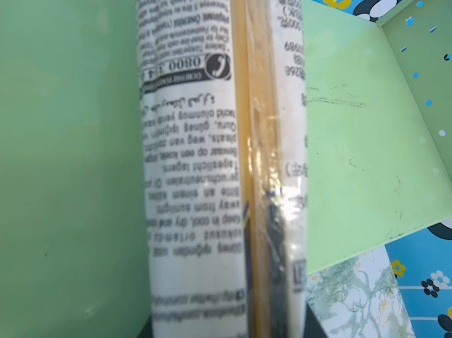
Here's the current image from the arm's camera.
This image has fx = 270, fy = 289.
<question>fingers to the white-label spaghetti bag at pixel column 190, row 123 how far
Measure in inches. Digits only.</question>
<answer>2.4</answer>
